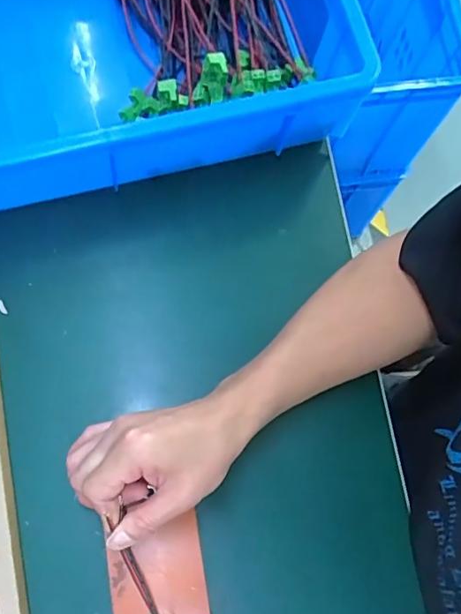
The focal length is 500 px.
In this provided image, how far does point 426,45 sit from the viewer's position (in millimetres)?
1055

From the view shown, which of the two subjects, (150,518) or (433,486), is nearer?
(150,518)

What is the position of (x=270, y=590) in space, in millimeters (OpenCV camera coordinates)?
(33, 230, 365)

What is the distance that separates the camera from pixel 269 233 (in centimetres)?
47.6

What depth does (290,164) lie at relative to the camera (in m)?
0.51

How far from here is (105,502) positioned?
311 mm

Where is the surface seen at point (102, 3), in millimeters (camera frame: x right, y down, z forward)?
(-123, -259, 528)

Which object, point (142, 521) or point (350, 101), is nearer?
point (142, 521)

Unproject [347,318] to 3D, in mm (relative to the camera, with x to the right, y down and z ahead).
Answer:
(83, 16, 392)

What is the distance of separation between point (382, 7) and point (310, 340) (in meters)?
0.90

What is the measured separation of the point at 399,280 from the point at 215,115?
0.18 metres

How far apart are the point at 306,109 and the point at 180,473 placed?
0.29 meters

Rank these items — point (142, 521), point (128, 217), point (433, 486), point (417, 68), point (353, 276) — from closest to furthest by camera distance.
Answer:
point (142, 521) < point (433, 486) < point (353, 276) < point (128, 217) < point (417, 68)

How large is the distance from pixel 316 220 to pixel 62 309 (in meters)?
0.23

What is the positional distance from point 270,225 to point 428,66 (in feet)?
2.38

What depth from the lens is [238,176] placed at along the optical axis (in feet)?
1.63

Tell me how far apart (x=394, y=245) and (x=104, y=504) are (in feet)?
0.95

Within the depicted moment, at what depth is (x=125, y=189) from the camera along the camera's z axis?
1.541 feet

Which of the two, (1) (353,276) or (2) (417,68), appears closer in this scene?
(1) (353,276)

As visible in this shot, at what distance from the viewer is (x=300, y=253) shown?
1.549ft

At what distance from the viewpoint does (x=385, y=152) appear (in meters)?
1.05

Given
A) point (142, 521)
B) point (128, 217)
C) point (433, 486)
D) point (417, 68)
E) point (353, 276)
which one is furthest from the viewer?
point (417, 68)

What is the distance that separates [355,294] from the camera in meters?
0.40
